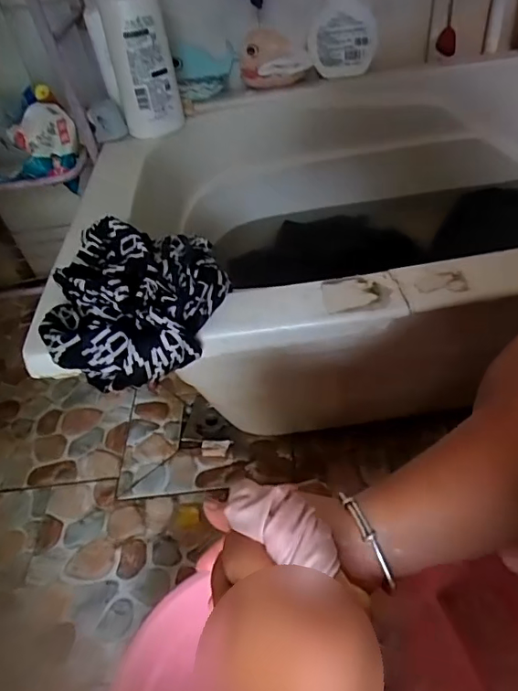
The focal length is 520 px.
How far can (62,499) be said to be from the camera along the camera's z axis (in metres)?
0.887

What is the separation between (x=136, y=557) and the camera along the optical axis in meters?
0.785

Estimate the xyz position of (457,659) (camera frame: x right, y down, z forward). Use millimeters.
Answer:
(195, 308, 503)

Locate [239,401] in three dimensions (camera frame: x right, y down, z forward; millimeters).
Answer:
(-26, 79, 731)

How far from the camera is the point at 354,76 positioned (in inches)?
38.57

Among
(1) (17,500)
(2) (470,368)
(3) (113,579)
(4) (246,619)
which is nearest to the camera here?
(4) (246,619)

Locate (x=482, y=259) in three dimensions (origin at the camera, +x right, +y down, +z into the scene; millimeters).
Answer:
(237, -91, 536)

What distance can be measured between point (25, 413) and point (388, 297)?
2.667 ft

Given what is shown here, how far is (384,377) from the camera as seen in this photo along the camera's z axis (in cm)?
69.7

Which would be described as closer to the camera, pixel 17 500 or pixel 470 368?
pixel 470 368

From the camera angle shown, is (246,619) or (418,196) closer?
(246,619)

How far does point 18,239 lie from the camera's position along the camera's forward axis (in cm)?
124.7

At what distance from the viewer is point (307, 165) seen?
1.040m

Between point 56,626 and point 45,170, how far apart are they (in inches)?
27.63

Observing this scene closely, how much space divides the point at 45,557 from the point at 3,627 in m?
0.105

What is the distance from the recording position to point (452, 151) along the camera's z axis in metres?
1.032

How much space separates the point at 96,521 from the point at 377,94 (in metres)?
0.926

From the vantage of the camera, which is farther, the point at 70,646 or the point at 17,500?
the point at 17,500

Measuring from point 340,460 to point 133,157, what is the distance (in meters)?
0.655

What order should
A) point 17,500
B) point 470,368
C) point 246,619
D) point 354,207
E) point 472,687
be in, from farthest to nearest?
point 354,207 → point 17,500 → point 470,368 → point 472,687 → point 246,619

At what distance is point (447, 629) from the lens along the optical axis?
515 mm

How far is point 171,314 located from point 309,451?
0.470m

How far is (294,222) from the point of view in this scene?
3.477 feet
